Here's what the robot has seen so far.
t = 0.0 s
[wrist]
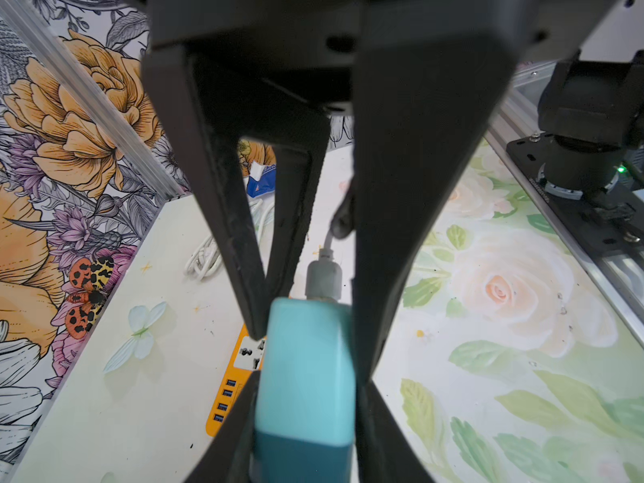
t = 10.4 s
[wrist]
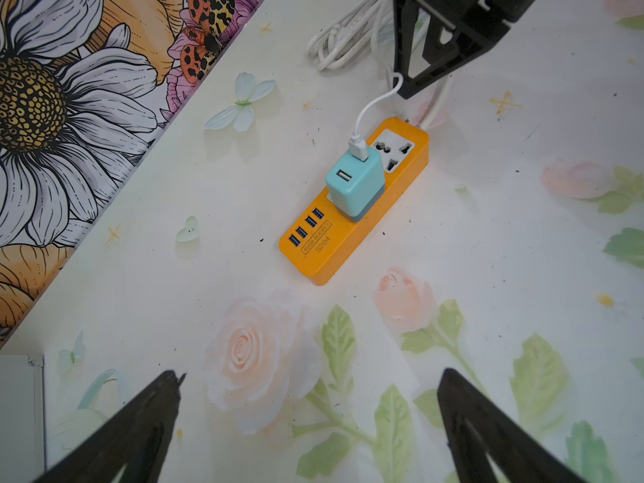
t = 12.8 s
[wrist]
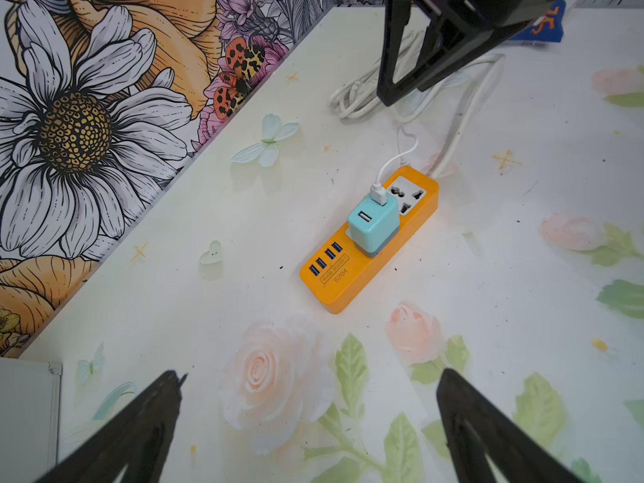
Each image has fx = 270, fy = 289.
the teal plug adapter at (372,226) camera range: 22.2 centimeters
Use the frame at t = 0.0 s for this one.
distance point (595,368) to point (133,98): 84.2 centimeters
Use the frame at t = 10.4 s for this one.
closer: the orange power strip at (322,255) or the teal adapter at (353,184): The teal adapter
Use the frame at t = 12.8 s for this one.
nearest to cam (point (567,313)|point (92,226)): Point (567,313)
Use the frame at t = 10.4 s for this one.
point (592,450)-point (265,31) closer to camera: Point (592,450)
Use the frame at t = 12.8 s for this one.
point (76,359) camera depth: 34.8 centimeters
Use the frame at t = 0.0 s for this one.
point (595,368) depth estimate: 23.9 centimeters
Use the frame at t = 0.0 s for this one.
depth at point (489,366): 26.2 centimeters
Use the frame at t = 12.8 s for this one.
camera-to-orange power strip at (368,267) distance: 26.1 centimeters
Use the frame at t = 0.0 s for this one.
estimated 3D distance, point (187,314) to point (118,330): 14.0 centimeters
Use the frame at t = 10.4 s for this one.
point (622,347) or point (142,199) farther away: Point (142,199)
